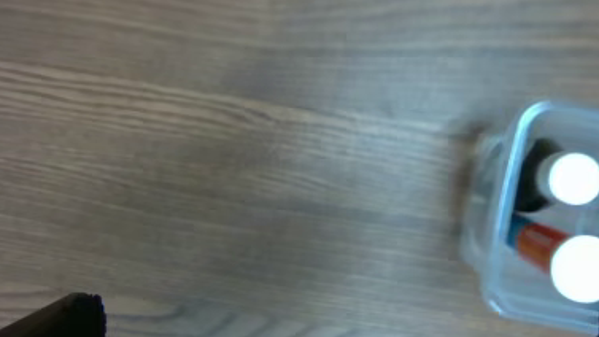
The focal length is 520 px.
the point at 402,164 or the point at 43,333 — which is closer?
the point at 43,333

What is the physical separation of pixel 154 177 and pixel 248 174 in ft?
0.23

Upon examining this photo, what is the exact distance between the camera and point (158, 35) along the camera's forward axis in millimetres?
394

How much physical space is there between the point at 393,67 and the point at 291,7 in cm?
9.0

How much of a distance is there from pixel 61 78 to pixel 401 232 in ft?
0.92

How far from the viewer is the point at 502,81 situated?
0.39 meters

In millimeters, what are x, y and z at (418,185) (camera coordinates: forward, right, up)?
(392, 92, -13)

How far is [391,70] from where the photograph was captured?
389 mm

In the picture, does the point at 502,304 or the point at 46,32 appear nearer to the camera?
the point at 502,304

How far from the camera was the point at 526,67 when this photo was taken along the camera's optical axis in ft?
1.26

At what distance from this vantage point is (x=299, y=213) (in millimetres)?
396

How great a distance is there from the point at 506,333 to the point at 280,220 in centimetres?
19.6

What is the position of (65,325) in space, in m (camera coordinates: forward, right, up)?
(0.088, -0.037, -0.025)

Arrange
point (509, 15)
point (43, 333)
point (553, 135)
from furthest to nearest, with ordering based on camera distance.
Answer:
point (509, 15), point (553, 135), point (43, 333)

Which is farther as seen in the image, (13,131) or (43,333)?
(13,131)

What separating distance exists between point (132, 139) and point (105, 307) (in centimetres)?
12.7

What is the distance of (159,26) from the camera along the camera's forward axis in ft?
1.29

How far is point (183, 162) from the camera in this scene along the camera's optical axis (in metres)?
0.40

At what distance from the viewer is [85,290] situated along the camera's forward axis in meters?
0.40

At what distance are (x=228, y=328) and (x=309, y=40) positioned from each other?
0.23 metres

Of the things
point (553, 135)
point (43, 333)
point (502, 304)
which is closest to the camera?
point (43, 333)

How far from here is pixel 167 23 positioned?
39.3 centimetres

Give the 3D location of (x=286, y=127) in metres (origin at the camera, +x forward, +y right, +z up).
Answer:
(0.393, -0.009, 0.031)
